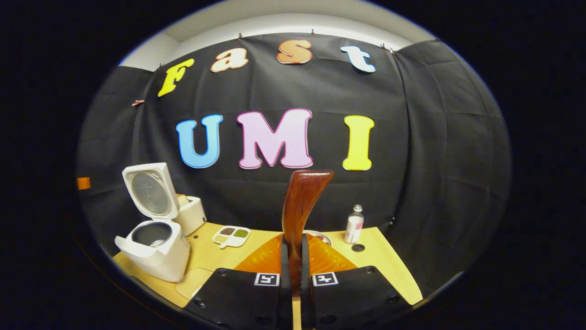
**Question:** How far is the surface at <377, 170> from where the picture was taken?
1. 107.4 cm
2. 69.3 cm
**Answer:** 2.

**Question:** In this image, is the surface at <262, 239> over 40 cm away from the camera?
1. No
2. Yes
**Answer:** 2.

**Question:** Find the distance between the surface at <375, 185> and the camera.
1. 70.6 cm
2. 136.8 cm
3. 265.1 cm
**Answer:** 1.

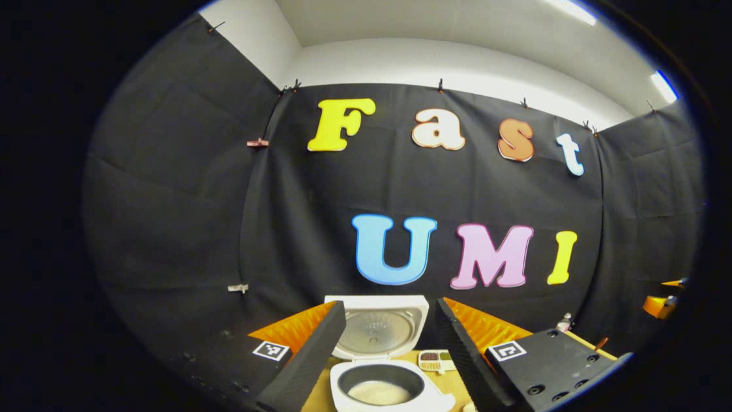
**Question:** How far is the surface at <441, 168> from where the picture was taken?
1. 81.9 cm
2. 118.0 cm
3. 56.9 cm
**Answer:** 1.

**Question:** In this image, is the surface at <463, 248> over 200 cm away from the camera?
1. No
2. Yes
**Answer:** 1.

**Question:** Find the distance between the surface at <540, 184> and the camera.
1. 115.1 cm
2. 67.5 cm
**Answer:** 2.

